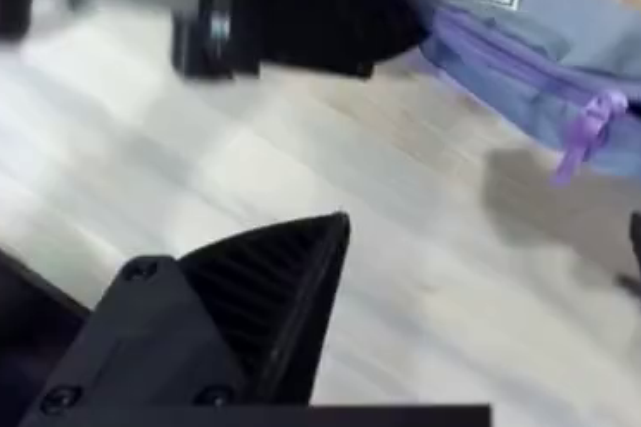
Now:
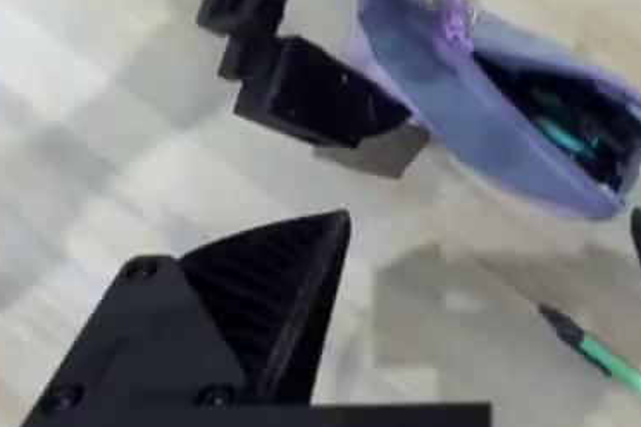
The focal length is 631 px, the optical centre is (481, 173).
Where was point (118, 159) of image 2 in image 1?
[190, 155]
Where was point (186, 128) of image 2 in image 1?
[241, 119]
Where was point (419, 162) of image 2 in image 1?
[468, 130]
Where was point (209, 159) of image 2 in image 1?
[266, 148]
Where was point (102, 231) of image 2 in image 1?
[193, 224]
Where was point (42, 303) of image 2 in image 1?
hidden
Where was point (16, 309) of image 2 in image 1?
hidden
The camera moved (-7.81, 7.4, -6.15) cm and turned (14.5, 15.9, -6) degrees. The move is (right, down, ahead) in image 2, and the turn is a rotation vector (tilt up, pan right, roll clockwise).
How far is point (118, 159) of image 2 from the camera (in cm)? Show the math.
Match in image 1: (190, 155)
Lens distortion: small
Corrected for the turn = (190, 155) rotated by (-14.5, -15.9, 6) degrees = (-76, 282)
Shift in x = -76 - 118 = -194 px
Pixels from centre = -76 - 481 = -557 px
Depth = (focal length · move right - pixels from centre · move ahead) / shift = (631 · (-7.81) - (-557) · (-6.15)) / (-194) = (-4928.11 - 3425.55) / (-194) = -8353.66 / (-194) = 43.1 cm
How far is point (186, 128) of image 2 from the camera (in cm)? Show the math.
Match in image 1: (241, 119)
Lens distortion: small
Corrected for the turn = (241, 119) rotated by (-14.5, -15.9, 6) degrees = (7, 245)
Shift in x = 7 - 186 = -179 px
Pixels from centre = 7 - 481 = -474 px
Depth = (focal length · move right - pixels from centre · move ahead) / shift = (631 · (-7.81) - (-474) · (-6.15)) / (-179) = (-4928.11 - 2915.1) / (-179) = -7843.21 / (-179) = 43.8 cm
